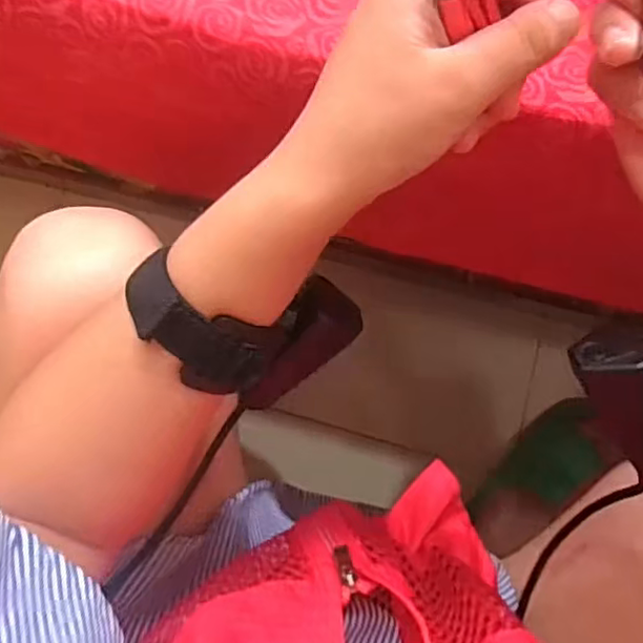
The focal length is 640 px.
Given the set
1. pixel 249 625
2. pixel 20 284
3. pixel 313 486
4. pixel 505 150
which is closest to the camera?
pixel 249 625

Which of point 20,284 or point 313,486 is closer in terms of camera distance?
point 20,284

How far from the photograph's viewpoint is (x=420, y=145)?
22.7 cm

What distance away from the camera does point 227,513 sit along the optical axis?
41.3 cm

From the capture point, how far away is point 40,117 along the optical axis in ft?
1.469

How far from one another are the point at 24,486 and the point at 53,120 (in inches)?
11.40

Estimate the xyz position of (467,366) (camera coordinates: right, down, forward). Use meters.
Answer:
(0.208, 0.056, 0.970)

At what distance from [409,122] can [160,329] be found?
0.122m

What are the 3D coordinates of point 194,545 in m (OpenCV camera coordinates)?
(-0.072, 0.121, 0.378)

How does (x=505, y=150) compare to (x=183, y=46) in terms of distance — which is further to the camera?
(x=505, y=150)

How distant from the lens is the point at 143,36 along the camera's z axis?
30.8 centimetres

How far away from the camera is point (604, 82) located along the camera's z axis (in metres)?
0.239

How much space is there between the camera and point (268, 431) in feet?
2.918

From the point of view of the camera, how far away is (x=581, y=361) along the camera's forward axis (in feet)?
0.938

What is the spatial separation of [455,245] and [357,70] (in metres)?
0.278

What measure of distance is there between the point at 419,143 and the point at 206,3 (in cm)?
15.1

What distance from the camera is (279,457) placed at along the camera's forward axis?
2.951 ft

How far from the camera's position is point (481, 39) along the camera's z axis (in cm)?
21.7

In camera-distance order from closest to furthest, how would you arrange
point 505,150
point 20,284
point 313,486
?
point 20,284 → point 505,150 → point 313,486

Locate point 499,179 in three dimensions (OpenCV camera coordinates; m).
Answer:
(0.126, -0.104, 0.457)

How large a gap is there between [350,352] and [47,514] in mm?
692

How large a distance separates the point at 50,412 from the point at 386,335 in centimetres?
72.1
